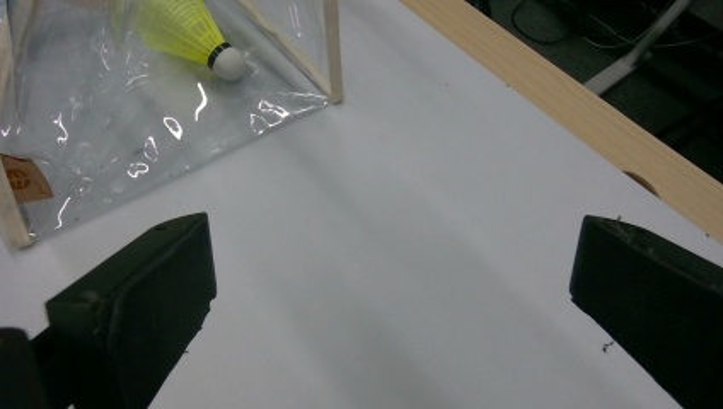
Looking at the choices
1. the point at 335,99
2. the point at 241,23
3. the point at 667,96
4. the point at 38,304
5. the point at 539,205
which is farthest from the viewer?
the point at 667,96

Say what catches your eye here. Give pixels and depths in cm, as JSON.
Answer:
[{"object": "bag", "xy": [128, 128], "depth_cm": 28.4}]

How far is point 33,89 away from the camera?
0.964 feet

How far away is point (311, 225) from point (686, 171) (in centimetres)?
35.2

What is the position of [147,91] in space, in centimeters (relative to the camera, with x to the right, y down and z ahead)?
(-17.6, -9.3, 30.4)

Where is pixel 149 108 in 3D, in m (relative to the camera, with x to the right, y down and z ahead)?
(-0.170, -0.077, 0.296)

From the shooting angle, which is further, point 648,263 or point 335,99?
point 335,99

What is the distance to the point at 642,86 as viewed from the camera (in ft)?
4.31

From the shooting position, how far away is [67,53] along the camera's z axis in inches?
12.44

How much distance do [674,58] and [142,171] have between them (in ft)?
6.03

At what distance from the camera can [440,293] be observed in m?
0.24

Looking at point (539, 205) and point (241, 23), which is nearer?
point (539, 205)

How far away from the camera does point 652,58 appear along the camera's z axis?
4.555ft

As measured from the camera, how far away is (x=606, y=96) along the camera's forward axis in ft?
4.19

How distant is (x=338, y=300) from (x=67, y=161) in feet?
0.72

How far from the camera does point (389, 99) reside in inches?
12.76

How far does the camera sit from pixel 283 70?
1.080 ft

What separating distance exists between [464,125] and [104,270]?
0.977 feet
